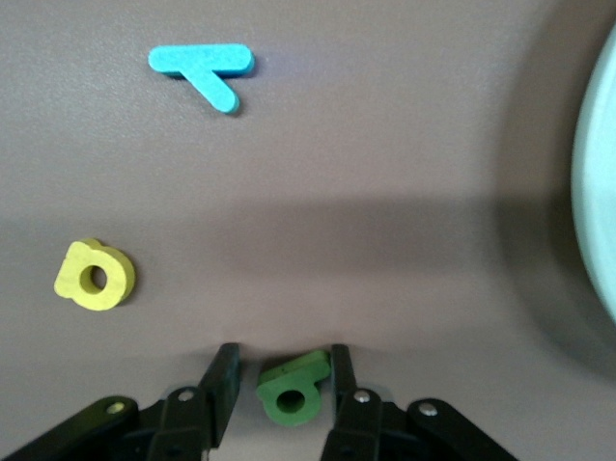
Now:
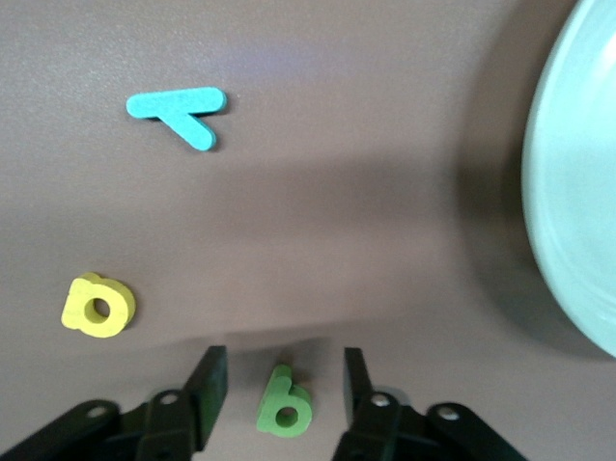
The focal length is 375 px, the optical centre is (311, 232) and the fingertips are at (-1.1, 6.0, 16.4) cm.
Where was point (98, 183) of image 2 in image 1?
[110, 142]
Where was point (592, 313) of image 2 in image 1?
out of view
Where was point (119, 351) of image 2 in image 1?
[112, 330]
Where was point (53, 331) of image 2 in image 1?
[44, 299]
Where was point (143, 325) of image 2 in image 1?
[141, 302]
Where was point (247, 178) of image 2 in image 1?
[269, 149]
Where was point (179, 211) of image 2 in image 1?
[192, 179]
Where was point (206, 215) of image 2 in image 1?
[221, 185]
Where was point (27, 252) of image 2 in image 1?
[27, 210]
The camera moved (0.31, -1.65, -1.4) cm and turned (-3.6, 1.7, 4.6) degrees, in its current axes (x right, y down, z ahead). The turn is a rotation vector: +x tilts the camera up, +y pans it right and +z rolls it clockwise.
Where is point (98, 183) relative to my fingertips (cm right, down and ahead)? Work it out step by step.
Same point in image 1: (110, 142)
Lens distortion: small
Without the rotation = (110, 142) rotated by (3.6, -1.7, -4.6) degrees = (84, 132)
Disparity in y = 132 − 183 = -51 px
Pixels from centre = 132 − 232 = -100 px
Depth = (focal length × move down − pixels from centre × move ahead) ÷ disparity = (375 × (-1.65) − (-100) × (-1.4)) ÷ (-51) = (-618.75 − 140) ÷ (-51) = -758.75 ÷ (-51) = 14.9 cm
Right of the camera = (x − centre x) × depth ÷ focal length = (98 − 311) × 14.9 ÷ 375 = -8.5 cm
Down from the camera = (y − centre y) × depth ÷ focal length = (183 − 232) × 14.9 ÷ 375 = -1.9 cm
From the fingertips = (right, down, depth) − fingertips = (-8.5, -1.9, 14.9) − (-1.1, 6.0, 16.4) = (-7.4, -7.9, -1.5) cm
Would the fingertips close on that exact spot? no
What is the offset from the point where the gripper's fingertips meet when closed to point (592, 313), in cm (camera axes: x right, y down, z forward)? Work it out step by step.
Same point in image 1: out of view, so can't triangulate
Estimated depth ≈ 15.6 cm
Right of the camera ≈ 11.8 cm
Down from the camera ≈ 3.5 cm
From the fingertips = (right, down, depth) − fingertips = (11.8, 3.5, 15.6) − (-1.1, 6.0, 16.4) = (12.9, -2.5, -0.8) cm
Would the fingertips close on that exact spot? no
